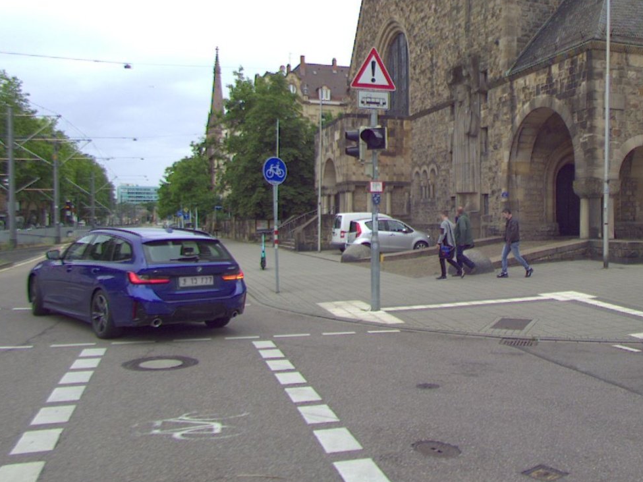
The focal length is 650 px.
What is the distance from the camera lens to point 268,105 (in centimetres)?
4746

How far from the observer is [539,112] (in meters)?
23.3

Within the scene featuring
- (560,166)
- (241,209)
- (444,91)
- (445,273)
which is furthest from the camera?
(241,209)

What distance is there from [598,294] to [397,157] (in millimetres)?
22598

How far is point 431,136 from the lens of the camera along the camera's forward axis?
32.0 m

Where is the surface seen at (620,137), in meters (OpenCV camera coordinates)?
(9.48, -3.16, 19.63)

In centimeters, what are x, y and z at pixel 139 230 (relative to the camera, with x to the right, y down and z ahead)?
(-228, -13, 884)

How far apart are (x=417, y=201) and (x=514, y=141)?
392 inches

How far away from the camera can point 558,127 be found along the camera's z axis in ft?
80.5

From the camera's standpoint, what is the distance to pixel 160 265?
28.5 feet

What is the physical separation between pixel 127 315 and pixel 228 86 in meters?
49.2

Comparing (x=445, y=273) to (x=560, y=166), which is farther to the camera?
(x=560, y=166)

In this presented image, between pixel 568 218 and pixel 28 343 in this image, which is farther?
pixel 568 218

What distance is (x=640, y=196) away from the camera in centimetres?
2618

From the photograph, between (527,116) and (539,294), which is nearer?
(539,294)

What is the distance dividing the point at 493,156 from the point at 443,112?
5.42 metres

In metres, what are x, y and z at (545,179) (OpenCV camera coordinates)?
(8.91, -2.36, 25.00)

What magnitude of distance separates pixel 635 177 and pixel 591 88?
8.50 meters

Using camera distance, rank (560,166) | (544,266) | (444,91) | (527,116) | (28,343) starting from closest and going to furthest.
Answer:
(28,343)
(544,266)
(527,116)
(560,166)
(444,91)

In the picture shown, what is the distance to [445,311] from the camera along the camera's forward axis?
37.1ft

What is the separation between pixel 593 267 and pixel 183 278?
12.3 metres

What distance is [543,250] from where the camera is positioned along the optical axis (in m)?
18.9

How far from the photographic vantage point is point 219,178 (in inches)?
1999
